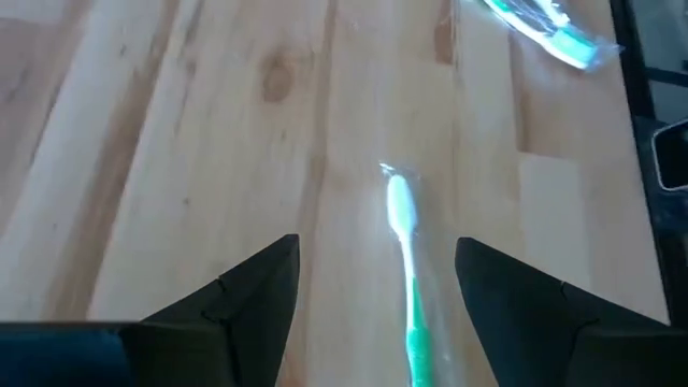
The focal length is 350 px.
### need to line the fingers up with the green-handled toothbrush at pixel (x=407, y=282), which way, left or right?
right

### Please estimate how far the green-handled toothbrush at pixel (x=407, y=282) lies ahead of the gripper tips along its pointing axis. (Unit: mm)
61

